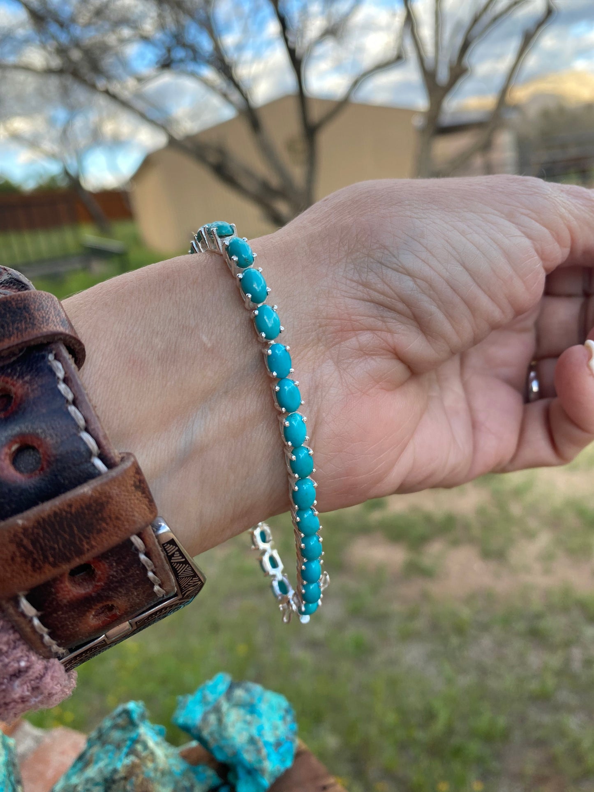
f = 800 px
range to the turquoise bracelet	15.6 centimeters
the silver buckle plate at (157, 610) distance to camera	14.2 centimeters
